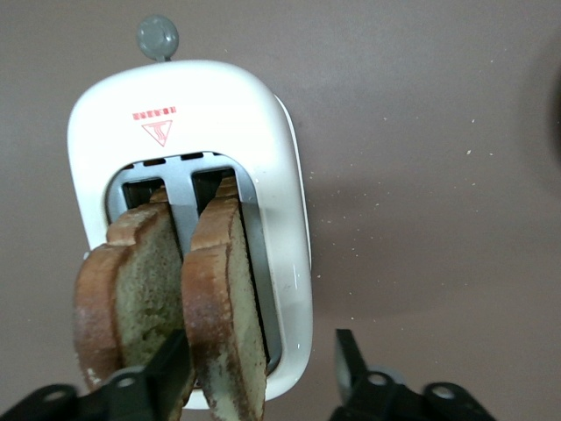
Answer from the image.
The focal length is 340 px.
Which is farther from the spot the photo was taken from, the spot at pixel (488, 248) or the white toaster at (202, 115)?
The spot at pixel (488, 248)
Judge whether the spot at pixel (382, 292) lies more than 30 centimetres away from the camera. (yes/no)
Yes
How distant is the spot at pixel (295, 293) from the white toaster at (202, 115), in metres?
0.115 metres
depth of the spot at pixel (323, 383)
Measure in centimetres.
40.7 centimetres
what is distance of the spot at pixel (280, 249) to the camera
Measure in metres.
0.196 metres
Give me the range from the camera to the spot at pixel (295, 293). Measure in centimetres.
20.4 centimetres
